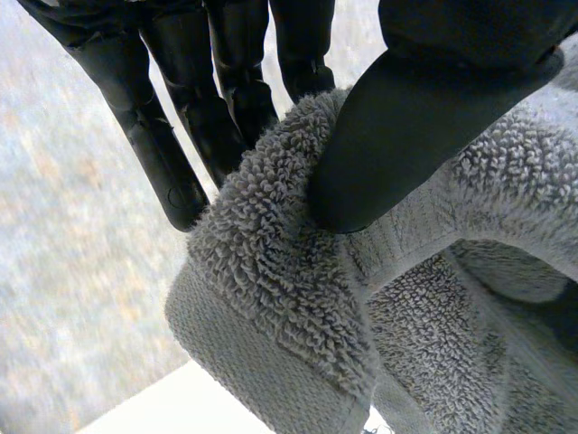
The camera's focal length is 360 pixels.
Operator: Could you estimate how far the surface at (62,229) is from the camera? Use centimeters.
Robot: about 61.5 cm
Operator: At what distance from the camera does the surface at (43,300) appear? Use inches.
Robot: about 24.0 in
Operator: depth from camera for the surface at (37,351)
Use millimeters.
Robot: about 610 mm
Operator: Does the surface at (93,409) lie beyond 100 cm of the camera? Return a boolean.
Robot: false
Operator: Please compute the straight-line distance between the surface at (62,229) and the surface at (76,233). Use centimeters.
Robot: about 2.2 cm
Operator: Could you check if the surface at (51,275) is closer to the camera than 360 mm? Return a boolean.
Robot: false
